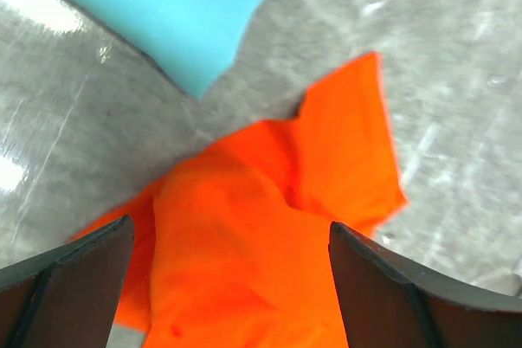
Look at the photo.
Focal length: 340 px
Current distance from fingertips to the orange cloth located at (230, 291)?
I estimate 0.122 m.

